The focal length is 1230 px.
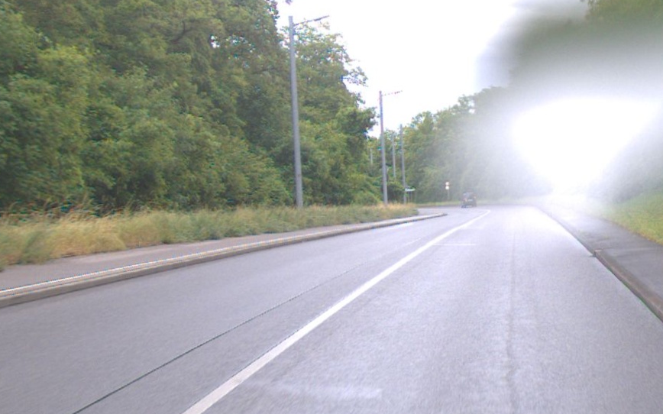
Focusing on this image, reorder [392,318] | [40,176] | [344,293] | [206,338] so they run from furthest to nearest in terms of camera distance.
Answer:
[40,176], [344,293], [392,318], [206,338]

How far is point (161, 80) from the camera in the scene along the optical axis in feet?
166

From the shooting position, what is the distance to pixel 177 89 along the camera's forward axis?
5369 centimetres

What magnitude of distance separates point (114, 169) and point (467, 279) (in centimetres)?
2273

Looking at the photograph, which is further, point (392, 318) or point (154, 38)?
point (154, 38)

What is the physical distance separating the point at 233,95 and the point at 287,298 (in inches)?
2047

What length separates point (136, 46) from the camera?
167ft

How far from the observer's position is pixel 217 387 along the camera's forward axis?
30.1 ft

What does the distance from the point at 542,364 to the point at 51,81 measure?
79.3 feet

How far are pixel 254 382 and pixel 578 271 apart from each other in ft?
37.0

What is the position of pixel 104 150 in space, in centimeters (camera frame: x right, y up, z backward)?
(-701, 170, -3924)

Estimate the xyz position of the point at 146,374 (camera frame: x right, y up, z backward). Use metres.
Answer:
(-1.40, -1.22, -9.66)

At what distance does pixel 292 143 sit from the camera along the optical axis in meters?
69.2

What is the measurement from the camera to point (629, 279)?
56.4 feet

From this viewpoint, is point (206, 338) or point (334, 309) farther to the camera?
point (334, 309)

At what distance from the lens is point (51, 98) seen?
3166 cm

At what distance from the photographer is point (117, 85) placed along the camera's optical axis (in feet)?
141

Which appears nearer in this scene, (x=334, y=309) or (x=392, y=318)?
(x=392, y=318)

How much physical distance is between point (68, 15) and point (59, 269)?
2075 centimetres

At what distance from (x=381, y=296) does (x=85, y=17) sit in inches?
1243

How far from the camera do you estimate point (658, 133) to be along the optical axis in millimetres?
51631

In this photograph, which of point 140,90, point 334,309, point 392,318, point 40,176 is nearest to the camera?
point 392,318

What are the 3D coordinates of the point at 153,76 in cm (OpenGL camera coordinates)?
(-745, 525, -5293)
